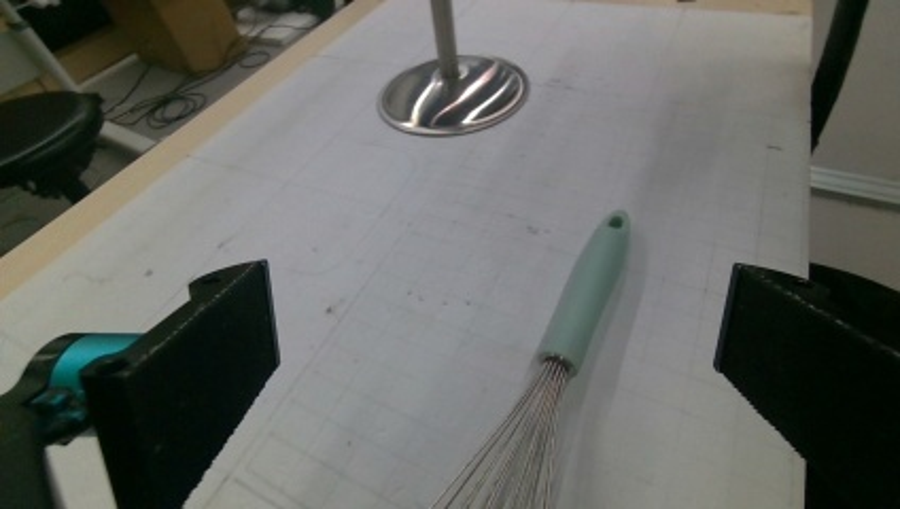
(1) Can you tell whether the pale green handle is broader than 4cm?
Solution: nope
